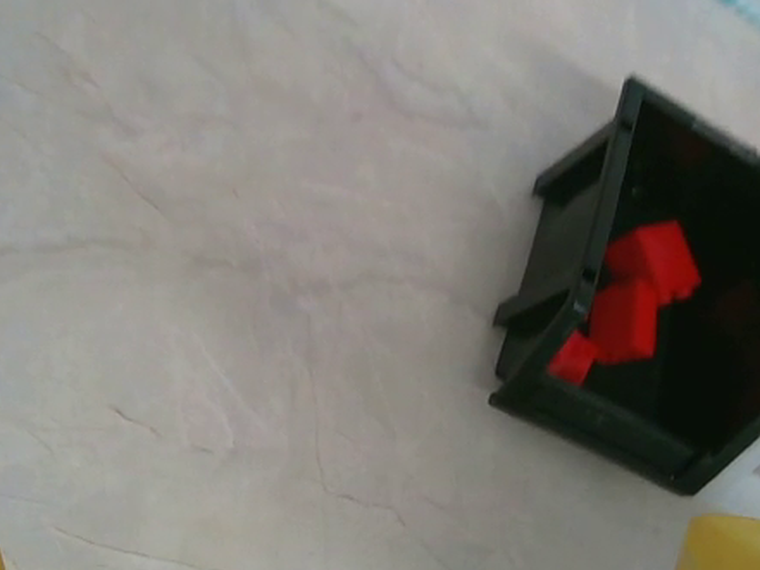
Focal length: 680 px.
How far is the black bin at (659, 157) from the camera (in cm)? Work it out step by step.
True size: about 18.3 cm
Opposite edges: (589, 446), (733, 139)
Size in pixels = sqrt((733 - 589)^2 + (446 - 139)^2) = 339 px
Depth = focal length * true size / size in pixels = 680 * 18.3 / 339 = 36.7 cm
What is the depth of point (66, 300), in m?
0.306
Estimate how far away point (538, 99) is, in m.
0.431
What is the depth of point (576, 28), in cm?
46.2
